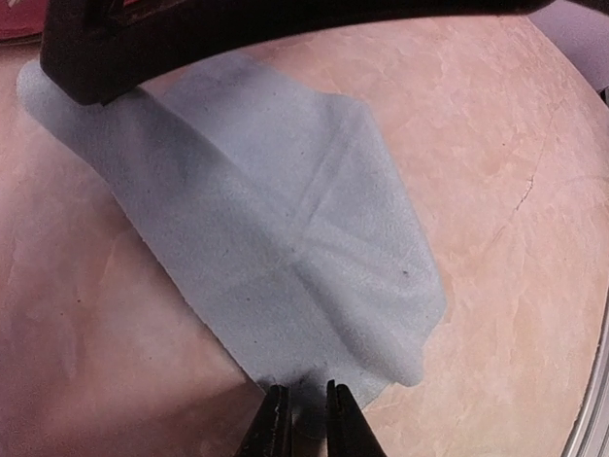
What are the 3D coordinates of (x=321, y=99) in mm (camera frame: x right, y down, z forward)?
(7, -54, 137)

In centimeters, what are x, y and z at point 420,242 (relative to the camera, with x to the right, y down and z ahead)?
(4.3, 0.5, 12.4)

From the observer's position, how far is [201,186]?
11.0 centimetres

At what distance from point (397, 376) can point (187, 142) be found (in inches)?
4.30

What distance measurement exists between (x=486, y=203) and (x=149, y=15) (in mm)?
152

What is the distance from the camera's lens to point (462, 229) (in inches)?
5.35

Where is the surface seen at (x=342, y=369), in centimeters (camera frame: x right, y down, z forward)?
(1.2, 4.5, 10.4)

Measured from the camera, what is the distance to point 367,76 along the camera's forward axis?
151mm

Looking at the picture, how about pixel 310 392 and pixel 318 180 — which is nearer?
pixel 310 392

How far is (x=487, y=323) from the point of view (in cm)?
12.5

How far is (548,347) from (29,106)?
0.256m

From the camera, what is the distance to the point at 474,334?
0.398 ft

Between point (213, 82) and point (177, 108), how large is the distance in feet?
0.064

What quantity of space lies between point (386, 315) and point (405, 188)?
53mm

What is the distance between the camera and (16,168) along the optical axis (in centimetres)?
9.5

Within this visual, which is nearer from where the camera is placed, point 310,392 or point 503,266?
point 310,392

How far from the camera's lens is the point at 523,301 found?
13.4cm

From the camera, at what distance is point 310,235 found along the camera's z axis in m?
0.113

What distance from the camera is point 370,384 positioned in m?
0.105

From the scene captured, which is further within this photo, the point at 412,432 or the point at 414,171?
the point at 414,171

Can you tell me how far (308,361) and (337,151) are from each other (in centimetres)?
7.6
